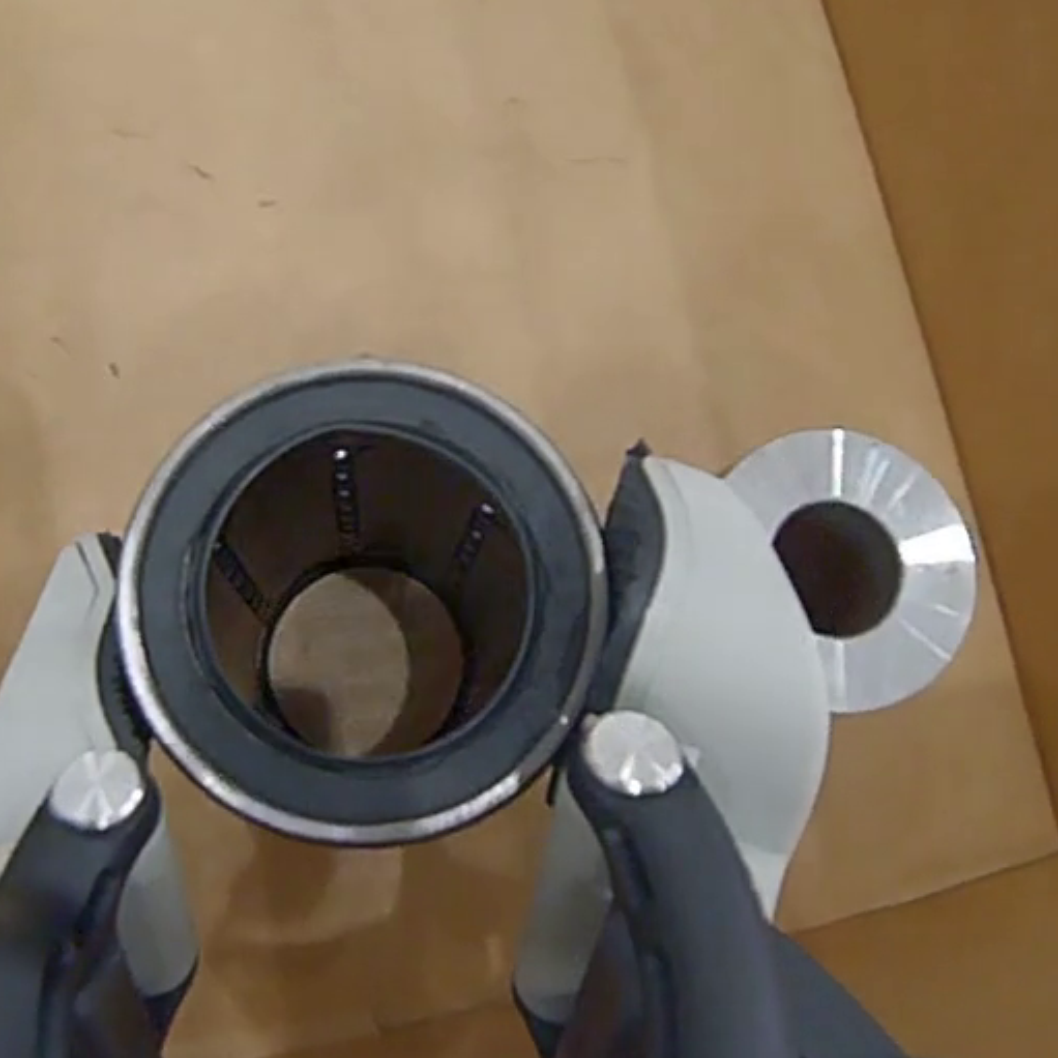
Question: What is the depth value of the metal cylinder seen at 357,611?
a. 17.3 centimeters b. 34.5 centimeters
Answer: a

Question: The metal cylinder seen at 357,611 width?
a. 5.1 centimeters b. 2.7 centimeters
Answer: a

